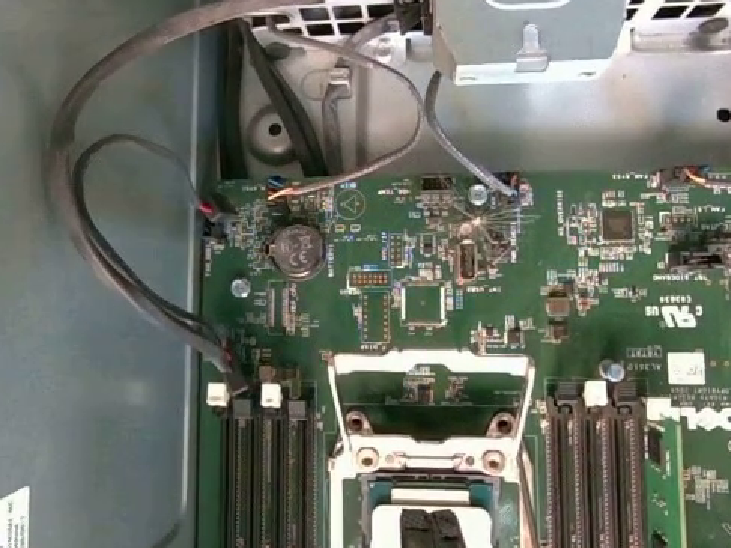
Given the surface at (277, 383) and the surface at (272, 54), return the one farther from the camera.
surface at (272, 54)
What's the distance from my viewpoint to the surface at (391, 187) (millimetres)? Number only.
237
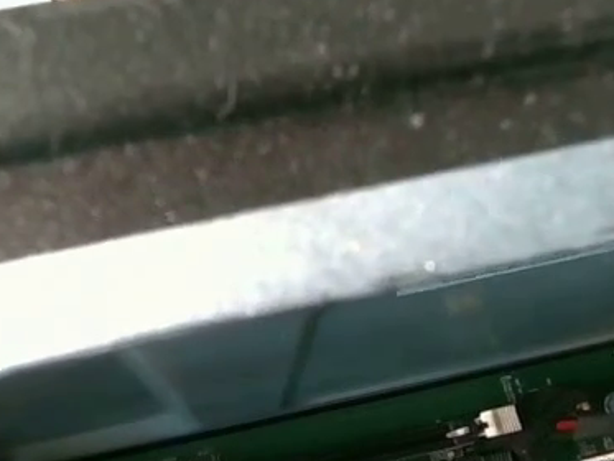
Given the surface at (176, 17) and the surface at (325, 387), return the one farther from the camera.
surface at (325, 387)
What's the distance from my viewpoint to the surface at (213, 104) (millimetres)? Number only.
32
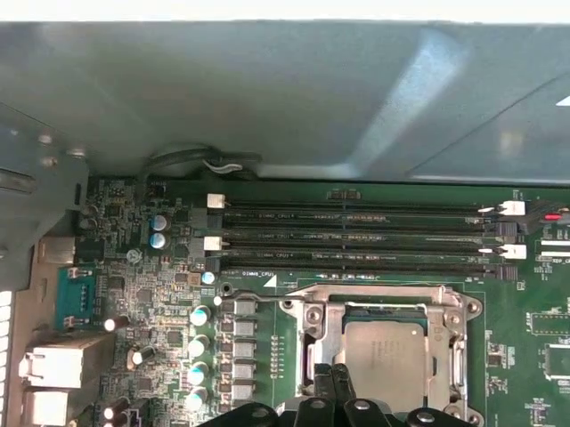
Given the surface at (360, 44) and the surface at (179, 96), return the one farther from the camera.
surface at (179, 96)
What's the distance from my viewpoint to the surface at (188, 413) (millimetres)? Number only.
178
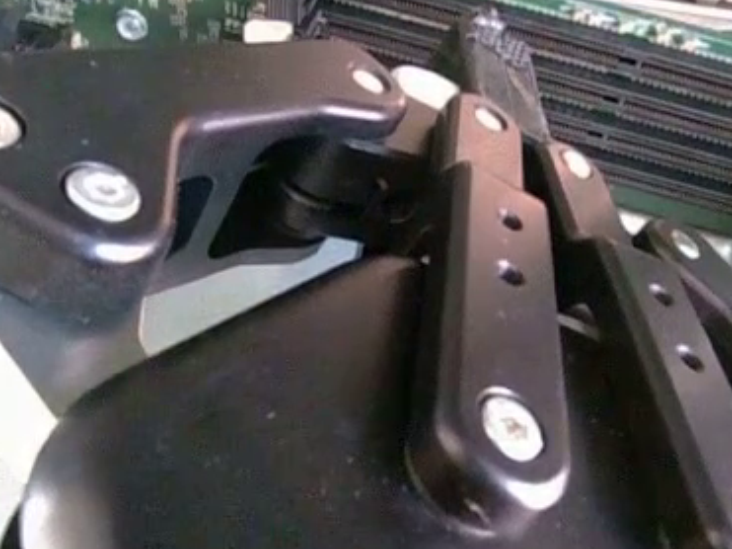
Given the surface at (444, 125) and the surface at (34, 277), return the one farther from the camera.
surface at (444, 125)
What's the distance from my viewpoint to the surface at (667, 532) (millimetres)? Number only.
65
